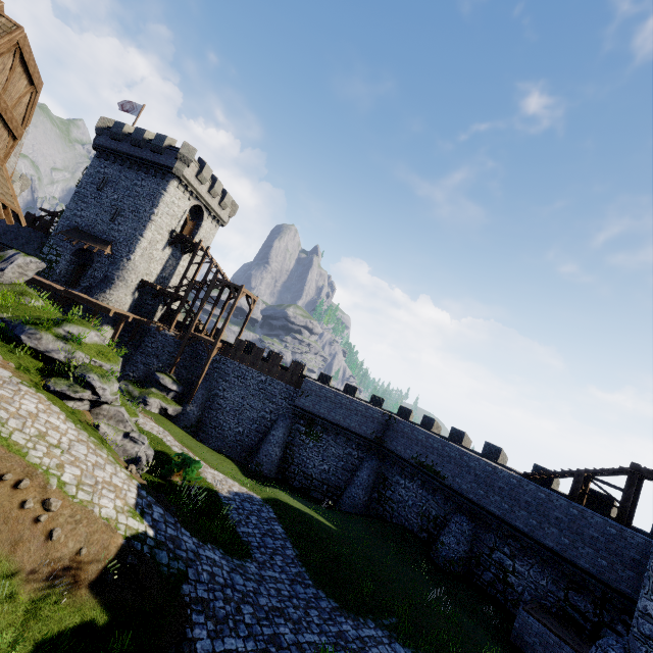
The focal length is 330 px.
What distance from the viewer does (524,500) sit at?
18406 millimetres

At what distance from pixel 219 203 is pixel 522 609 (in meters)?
42.0

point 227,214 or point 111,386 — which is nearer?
point 111,386

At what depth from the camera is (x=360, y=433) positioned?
2781 centimetres

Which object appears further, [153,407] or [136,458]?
[153,407]

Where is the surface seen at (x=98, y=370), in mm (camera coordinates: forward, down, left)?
(13766, 1871, 9614)

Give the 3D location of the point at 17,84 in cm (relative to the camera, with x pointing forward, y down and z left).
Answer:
(986, -732, 932)

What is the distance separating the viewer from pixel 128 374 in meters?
30.1

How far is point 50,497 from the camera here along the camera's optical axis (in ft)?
27.2

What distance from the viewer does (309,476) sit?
28.2 metres

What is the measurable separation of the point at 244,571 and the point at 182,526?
2715 millimetres

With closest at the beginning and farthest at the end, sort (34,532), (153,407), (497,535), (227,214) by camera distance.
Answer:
(34,532), (497,535), (153,407), (227,214)

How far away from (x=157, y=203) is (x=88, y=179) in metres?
8.61

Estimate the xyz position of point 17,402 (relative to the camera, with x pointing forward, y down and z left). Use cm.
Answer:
(988, 230, 934)

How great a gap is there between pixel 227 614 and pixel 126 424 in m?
8.28

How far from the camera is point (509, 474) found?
19438 mm

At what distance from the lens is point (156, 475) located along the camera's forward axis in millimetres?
15859

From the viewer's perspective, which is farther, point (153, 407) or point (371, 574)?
point (153, 407)

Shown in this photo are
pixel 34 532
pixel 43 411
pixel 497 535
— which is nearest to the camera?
pixel 34 532

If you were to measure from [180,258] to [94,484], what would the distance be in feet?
102

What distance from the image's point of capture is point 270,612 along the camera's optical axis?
10.2 metres

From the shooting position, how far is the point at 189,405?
29656 millimetres

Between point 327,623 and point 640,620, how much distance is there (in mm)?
11487
